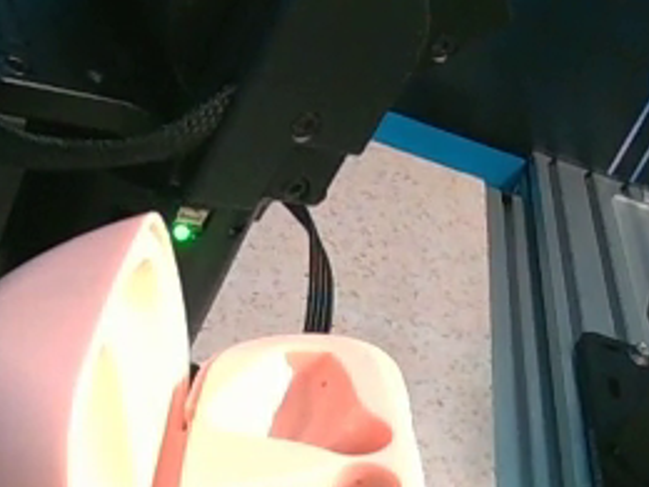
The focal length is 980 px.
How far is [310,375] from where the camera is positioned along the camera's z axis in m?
0.091

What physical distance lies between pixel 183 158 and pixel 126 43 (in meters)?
0.036

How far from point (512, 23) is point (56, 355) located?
661 mm

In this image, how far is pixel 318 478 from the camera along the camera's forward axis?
79 mm

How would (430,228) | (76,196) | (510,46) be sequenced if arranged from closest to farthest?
1. (76,196)
2. (430,228)
3. (510,46)

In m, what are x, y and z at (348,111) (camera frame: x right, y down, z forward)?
(0.004, -0.025, 0.181)

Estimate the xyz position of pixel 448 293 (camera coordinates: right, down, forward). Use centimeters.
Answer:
(7.1, 2.9, 56.7)

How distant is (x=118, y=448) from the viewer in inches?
2.85

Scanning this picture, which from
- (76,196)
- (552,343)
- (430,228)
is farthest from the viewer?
(430,228)

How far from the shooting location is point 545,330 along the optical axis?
0.584m

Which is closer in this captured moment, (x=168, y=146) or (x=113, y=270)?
(x=113, y=270)

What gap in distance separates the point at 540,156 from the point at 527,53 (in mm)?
82

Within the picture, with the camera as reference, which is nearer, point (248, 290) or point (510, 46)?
point (248, 290)

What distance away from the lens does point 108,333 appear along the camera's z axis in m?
0.074

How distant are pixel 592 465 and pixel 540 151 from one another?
0.313 meters

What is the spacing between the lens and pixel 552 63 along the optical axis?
0.704 m

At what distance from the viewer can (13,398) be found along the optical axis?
0.068m

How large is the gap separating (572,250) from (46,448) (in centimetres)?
61.3

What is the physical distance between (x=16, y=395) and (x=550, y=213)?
0.638 m

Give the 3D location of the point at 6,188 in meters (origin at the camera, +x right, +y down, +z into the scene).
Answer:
(-0.061, -0.011, 0.185)

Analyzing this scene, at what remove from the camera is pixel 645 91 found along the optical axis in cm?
70.7

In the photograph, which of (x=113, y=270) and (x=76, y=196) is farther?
(x=76, y=196)

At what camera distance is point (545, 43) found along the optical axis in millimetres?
698
